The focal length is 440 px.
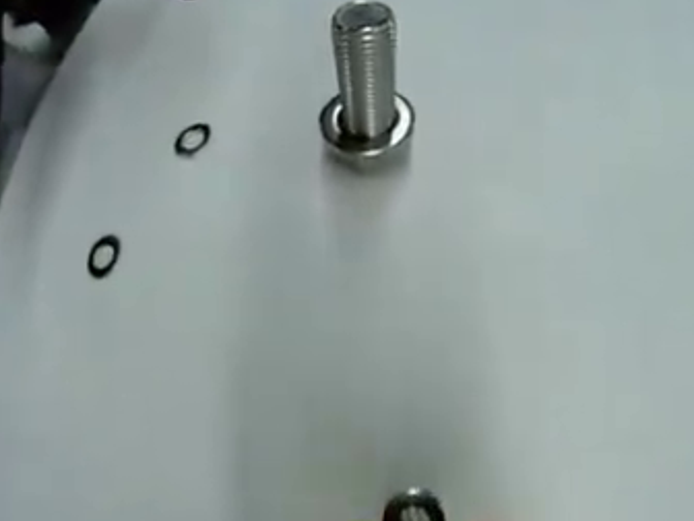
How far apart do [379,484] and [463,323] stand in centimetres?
6.3

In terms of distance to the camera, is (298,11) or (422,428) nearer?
(422,428)

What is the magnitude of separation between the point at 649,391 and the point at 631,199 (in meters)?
0.08

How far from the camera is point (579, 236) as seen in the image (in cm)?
15.7

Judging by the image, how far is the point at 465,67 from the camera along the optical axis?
19.7 cm

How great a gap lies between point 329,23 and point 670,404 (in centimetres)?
24.5

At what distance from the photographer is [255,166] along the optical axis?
183 millimetres

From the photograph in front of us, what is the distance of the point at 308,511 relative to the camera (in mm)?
128

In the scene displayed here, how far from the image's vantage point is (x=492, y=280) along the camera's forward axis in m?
0.15

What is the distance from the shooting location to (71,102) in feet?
0.74

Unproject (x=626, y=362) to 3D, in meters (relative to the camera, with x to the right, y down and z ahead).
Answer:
(0.104, 0.035, 0.136)

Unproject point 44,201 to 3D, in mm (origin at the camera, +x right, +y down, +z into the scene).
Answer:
(-165, -40, 196)

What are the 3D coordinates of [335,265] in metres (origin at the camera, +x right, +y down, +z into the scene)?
(-0.004, 0.002, 0.161)

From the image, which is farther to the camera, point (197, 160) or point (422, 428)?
point (197, 160)

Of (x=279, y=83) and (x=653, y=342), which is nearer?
(x=653, y=342)

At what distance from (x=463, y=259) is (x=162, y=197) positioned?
0.13 metres

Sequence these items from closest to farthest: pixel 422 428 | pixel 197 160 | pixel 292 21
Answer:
pixel 422 428 → pixel 197 160 → pixel 292 21

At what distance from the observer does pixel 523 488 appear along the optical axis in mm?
124

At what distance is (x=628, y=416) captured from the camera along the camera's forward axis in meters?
0.13

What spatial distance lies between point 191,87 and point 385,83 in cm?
12.2

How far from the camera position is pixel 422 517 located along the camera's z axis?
119mm

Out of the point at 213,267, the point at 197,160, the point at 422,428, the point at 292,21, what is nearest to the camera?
the point at 422,428

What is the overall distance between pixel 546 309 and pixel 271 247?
0.10m
